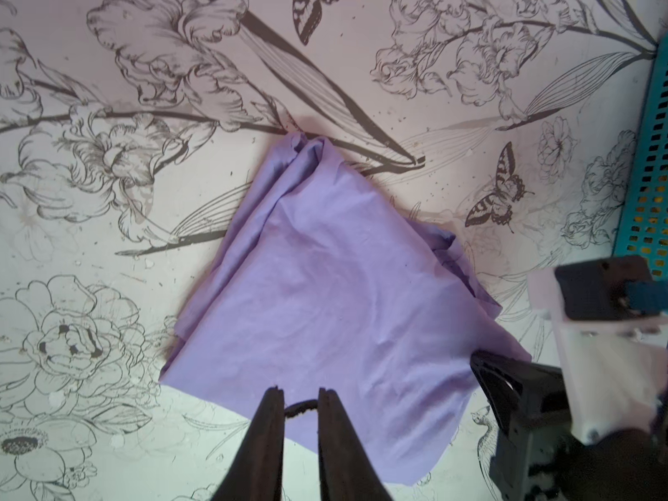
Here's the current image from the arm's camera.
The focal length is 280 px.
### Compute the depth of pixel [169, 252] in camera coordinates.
~20.8 centimeters

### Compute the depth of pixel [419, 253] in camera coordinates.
~24.0 centimeters

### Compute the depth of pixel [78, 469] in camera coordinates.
~21.0 centimeters

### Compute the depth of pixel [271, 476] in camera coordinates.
~6.1 centimeters

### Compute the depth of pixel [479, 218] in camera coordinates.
~30.8 centimeters

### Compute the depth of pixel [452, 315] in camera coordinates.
~24.7 centimeters

